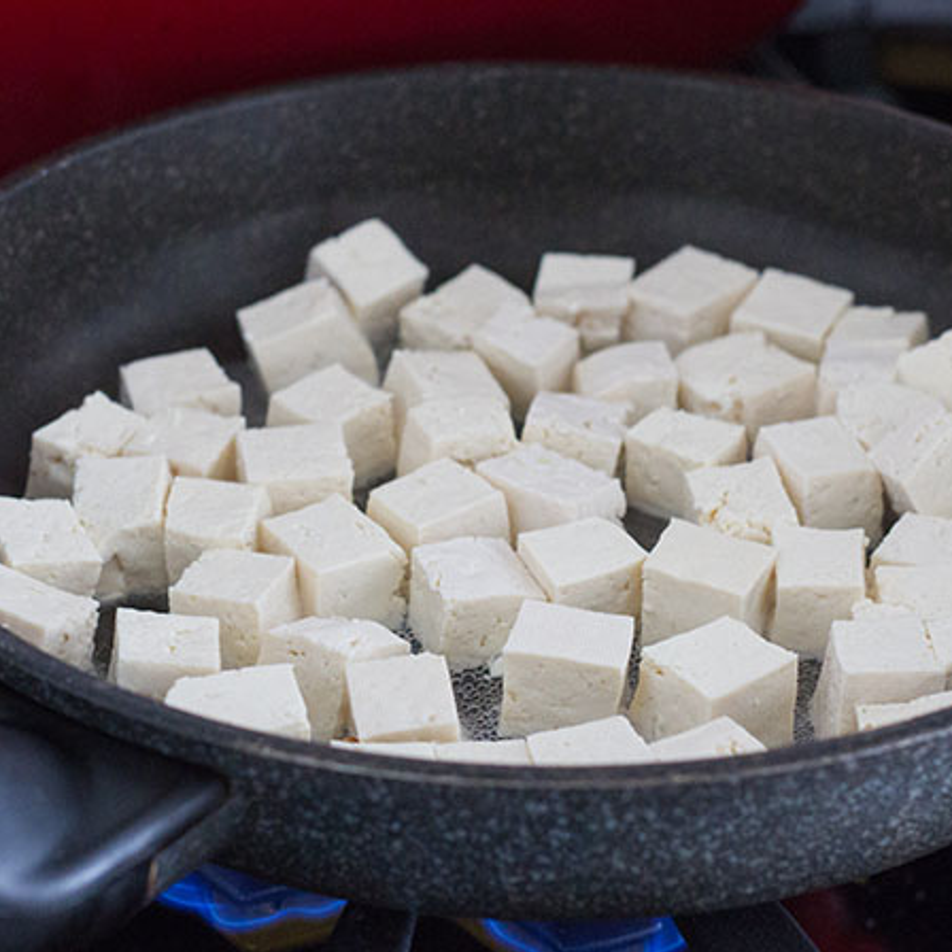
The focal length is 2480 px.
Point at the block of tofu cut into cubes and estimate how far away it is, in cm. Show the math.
Pixel: (717, 683)
Opposite edges: (638, 683), (795, 683)
Size in pixels = 795 − 638 = 157 px
Actual size ≈ 2.8 cm
Distance = focal length × actual size / size in pixels = 2480 × 2.8 / 157 = 44.2 cm
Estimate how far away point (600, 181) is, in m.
0.58
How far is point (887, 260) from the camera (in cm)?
56.4
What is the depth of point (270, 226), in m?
0.56
